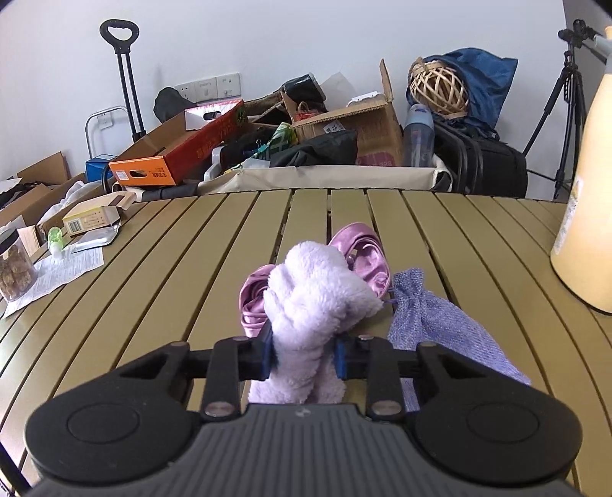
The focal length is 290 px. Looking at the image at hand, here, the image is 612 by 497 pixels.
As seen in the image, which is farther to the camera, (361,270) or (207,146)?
(207,146)

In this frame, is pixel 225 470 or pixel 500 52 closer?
pixel 225 470

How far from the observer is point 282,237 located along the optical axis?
36.0 cm

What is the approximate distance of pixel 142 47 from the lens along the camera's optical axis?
75.7cm

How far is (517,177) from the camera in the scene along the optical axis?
58.1 centimetres

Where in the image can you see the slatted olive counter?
[172,267]

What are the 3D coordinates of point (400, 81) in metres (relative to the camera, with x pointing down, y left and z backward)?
(-0.595, -0.329, -0.807)

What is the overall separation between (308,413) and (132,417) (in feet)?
0.134

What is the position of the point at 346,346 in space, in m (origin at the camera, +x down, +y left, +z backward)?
(0.035, -0.016, -0.104)

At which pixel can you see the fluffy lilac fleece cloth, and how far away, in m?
[317, 294], 0.112 m

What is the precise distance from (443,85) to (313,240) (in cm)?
71.5

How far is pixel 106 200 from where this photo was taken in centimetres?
43.8

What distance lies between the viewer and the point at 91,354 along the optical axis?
0.668 feet

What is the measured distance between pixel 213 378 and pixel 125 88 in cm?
94.9

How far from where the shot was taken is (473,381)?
6.3cm

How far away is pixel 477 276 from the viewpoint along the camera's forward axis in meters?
0.263

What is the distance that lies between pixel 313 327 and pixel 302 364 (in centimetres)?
2.0

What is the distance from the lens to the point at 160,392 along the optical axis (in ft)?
0.197

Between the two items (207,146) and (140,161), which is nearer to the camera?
(140,161)
